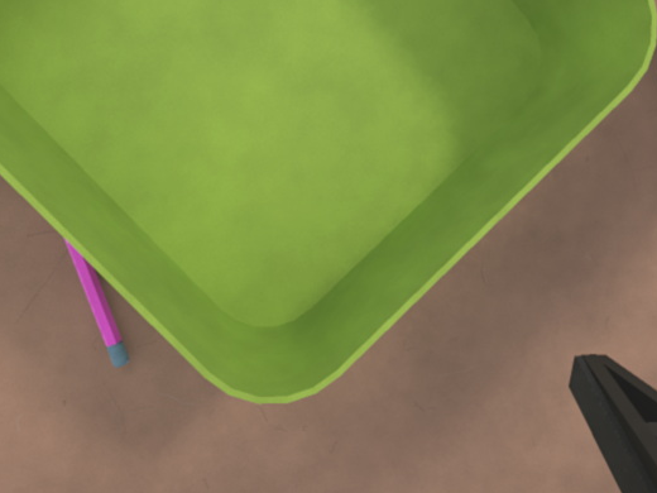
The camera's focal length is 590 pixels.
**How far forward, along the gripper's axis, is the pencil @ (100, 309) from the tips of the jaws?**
15.2 cm

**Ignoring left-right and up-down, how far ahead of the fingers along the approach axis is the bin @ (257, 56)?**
21.3 cm

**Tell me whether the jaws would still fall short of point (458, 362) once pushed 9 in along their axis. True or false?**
false

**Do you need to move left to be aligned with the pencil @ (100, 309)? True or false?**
true

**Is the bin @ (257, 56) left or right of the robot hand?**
left

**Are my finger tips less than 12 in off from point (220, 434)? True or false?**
true

